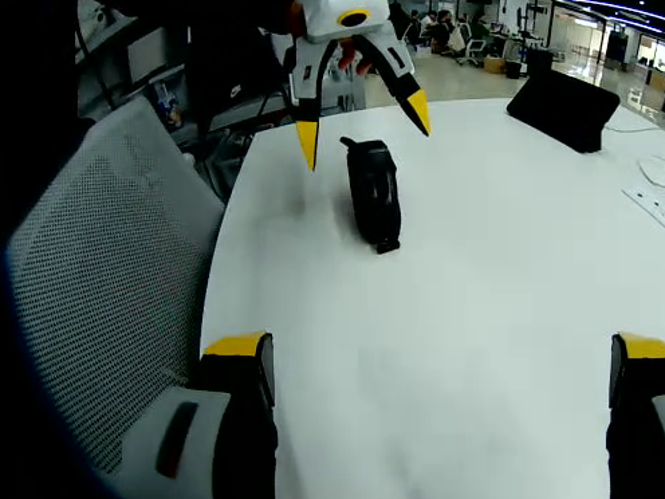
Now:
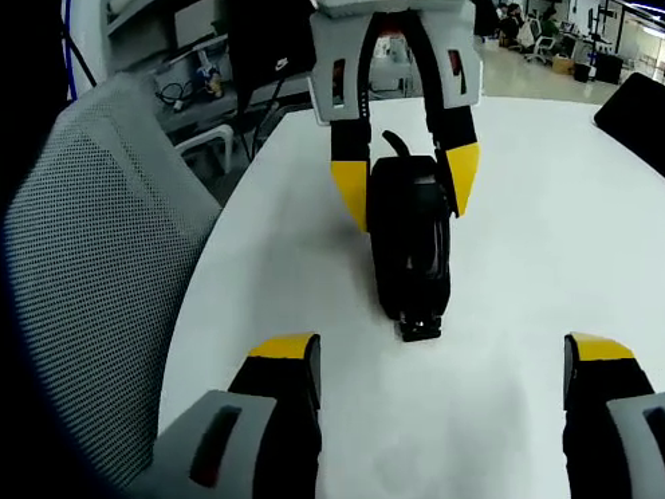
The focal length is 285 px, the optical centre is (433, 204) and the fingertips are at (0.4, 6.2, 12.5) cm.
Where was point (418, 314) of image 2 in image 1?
[384, 233]
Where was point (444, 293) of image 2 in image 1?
[397, 219]
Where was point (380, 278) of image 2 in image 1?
[356, 214]
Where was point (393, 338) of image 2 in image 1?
[369, 256]
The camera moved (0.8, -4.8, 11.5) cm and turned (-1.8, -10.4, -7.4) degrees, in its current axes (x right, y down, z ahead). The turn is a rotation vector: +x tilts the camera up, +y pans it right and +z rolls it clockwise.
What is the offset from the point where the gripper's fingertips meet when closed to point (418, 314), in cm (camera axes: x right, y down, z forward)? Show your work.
Same point in image 1: (384, 233)
Lens distortion: small
With the camera's turn undone = (384, 233) rotated by (1.8, 10.4, 7.4) degrees = (433, 220)
Disparity in y = 220 - 314 = -94 px
Pixels from centre = 220 - 204 = 16 px
Depth = (focal length * move down - pixels from centre * move ahead) / disparity = (285 * (-4.8) - 16 * 11.5) / (-94) = (-1368 - 184) / (-94) = -1552 / (-94) = 16.5 cm
Right of the camera ~ -0.9 cm
Down from the camera ~ 6.7 cm
Offset = (right, down, depth) - fingertips = (-0.9, 6.7, 16.5) - (0.4, 6.2, 12.5) = (-1.3, 0.5, 4.0) cm
Between the fingers? no
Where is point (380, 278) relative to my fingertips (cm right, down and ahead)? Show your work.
Same point in image 1: (356, 214)
Lens distortion: small
With the camera's turn undone = (356, 214) rotated by (1.8, 10.4, 7.4) degrees = (409, 198)
Disparity in y = 198 - 278 = -80 px
Pixels from centre = 198 - 204 = -6 px
Depth = (focal length * move down - pixels from centre * move ahead) / disparity = (285 * (-4.8) - (-6) * 11.5) / (-80) = (-1368 - (-69)) / (-80) = -1299 / (-80) = 16.2 cm
Right of the camera ~ -3.2 cm
Down from the camera ~ 4.3 cm
Offset = (right, down, depth) - fingertips = (-3.2, 4.3, 16.2) - (0.4, 6.2, 12.5) = (-3.6, -1.9, 3.7) cm
Between the fingers? no
